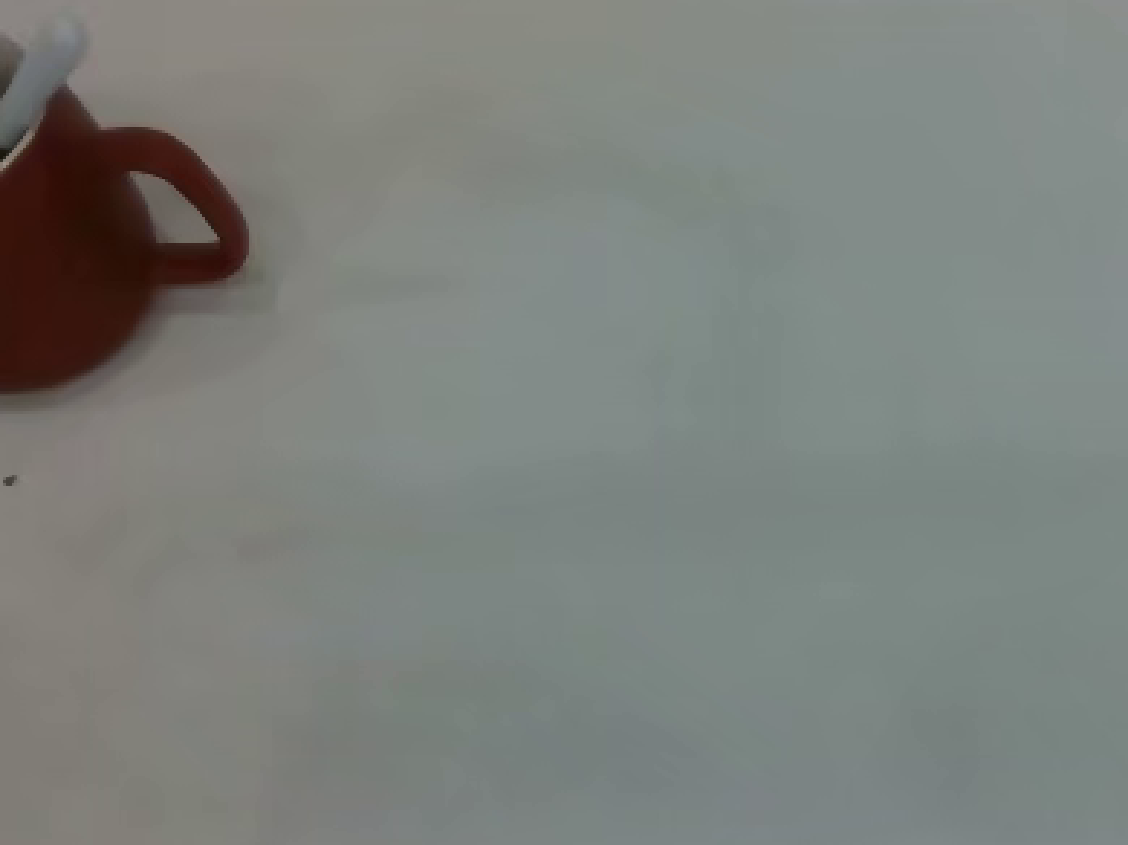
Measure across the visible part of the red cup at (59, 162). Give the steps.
Physical size ~ 11.6 cm
Endpoints: (59, 24), (59, 383)
Size in pixels = 383 - 24 = 359 px
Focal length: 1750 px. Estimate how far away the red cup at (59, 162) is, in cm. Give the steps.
Distance = focal length * physical size / size in pixels = 1750 * 11.6 / 359 = 56.5 cm
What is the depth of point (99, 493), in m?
0.569
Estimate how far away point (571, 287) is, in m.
0.608
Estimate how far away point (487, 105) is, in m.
0.650
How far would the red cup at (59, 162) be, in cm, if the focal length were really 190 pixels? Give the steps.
Distance = focal length * physical size / size in pixels = 190 * 11.6 / 359 = 6.1 cm
